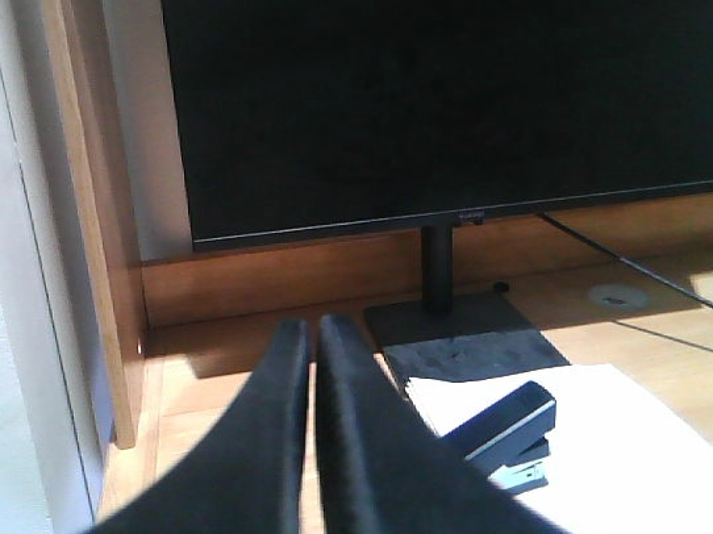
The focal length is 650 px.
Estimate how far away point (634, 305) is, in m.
0.73
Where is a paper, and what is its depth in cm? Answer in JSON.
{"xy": [633, 476], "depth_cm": 46.9}
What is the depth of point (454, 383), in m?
0.61
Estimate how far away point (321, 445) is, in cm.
10.2
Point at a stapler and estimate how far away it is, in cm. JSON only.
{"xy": [501, 441], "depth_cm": 46.5}
